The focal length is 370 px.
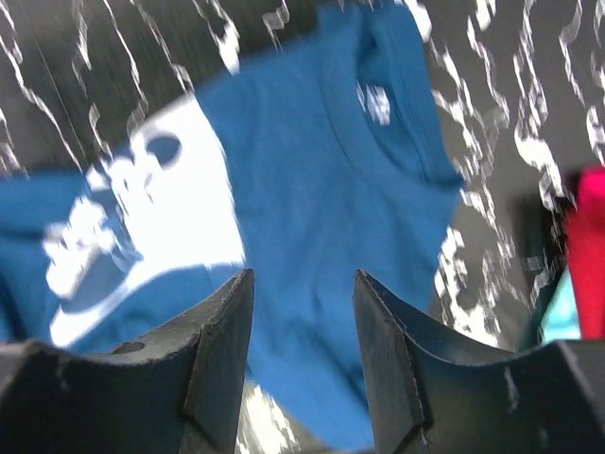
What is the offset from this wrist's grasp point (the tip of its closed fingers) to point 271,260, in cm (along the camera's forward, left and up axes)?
(11.9, 2.3, -0.2)

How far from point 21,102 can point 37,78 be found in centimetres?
2.2

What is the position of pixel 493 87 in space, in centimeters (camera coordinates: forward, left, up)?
(26.8, -13.7, 10.5)

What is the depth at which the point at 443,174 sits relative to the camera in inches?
10.72

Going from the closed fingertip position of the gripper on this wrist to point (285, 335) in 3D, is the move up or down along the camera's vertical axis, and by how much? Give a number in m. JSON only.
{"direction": "down", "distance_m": 0.059}

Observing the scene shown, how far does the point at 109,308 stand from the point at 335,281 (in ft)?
0.571

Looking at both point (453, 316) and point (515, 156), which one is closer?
point (515, 156)

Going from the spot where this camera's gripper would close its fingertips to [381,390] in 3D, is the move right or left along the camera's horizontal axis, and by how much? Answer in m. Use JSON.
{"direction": "right", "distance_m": 0.021}

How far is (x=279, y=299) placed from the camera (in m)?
0.273

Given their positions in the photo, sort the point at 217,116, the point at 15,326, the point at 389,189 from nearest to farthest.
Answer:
the point at 217,116
the point at 389,189
the point at 15,326

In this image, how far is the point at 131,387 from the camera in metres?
0.047

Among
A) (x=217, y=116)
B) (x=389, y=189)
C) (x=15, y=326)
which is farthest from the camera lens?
(x=15, y=326)

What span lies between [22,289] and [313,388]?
245 millimetres

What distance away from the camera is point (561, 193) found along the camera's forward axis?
0.965 ft

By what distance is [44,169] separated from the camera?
275mm

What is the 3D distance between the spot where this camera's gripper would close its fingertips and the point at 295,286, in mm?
126

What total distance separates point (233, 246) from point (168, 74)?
12.9 cm

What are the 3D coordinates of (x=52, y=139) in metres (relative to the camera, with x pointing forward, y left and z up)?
(0.269, 0.187, 0.067)

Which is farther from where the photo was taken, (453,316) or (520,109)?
(453,316)

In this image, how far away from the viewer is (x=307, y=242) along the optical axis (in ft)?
0.884

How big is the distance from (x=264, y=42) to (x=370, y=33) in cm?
7.3

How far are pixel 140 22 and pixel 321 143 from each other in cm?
14.8

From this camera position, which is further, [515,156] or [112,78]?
[515,156]

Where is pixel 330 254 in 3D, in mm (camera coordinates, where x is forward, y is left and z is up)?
(274, -18, -18)

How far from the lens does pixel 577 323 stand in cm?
30.4

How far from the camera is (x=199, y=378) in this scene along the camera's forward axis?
0.076 m

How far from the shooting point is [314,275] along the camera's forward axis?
0.274 meters
